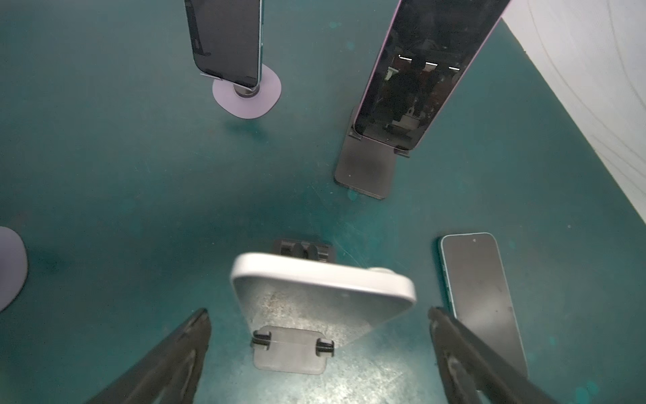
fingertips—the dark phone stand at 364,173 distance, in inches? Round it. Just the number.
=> 8
